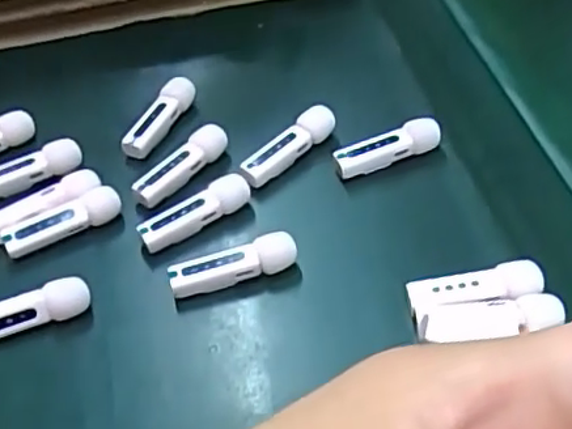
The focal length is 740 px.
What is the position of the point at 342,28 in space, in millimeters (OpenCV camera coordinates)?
(40, -133, 531)

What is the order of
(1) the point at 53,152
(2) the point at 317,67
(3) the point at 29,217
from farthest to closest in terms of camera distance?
1. (2) the point at 317,67
2. (1) the point at 53,152
3. (3) the point at 29,217

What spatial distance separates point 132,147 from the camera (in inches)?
17.59

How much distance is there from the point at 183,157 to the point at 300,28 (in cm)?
17.1

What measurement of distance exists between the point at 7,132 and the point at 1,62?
114 mm

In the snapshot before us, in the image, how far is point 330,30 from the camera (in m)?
0.54

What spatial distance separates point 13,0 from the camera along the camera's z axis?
1.722 feet

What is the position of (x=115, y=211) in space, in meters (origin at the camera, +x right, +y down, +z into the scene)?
(-0.095, -0.002, 0.417)

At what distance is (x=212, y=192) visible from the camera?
15.91 inches

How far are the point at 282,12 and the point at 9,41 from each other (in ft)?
0.66

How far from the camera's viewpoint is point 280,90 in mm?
517

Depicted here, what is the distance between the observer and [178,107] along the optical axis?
1.534 feet

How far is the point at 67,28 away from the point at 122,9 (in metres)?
0.04

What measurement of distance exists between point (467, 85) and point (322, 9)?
0.462 feet

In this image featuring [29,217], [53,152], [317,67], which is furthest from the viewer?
[317,67]

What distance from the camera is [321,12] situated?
0.55 m

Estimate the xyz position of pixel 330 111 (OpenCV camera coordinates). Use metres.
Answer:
(0.026, -0.061, 0.439)

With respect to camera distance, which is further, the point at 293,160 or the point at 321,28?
the point at 321,28

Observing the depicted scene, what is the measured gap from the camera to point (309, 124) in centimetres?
43.5

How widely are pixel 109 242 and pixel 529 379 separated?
1.137 ft

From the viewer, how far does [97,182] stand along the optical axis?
41.5 centimetres

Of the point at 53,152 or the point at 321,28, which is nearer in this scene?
the point at 53,152

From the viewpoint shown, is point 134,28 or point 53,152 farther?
point 134,28
